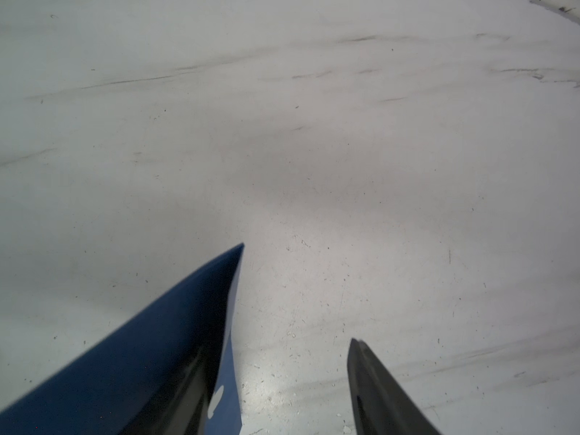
The z-distance from the camera to the spot at pixel (489,212) is 30.2 centimetres.
Ranking the spot at pixel (38,47) and the spot at pixel (534,177) by depth, the farther comes out as the spot at pixel (534,177).
The Euclidean distance from the spot at pixel (38,47) to the spot at pixel (460,147) measures 45.8 centimetres.
The actual distance between the spot at pixel (251,322) and the spot at pixel (534,177) is close to 38.5 centimetres.
The spot at pixel (460,147) sits deeper in the scene than the spot at pixel (30,337), by 10.5 centimetres.
Relative to the camera, the spot at pixel (251,322) sits at a depth of 23.5 centimetres.
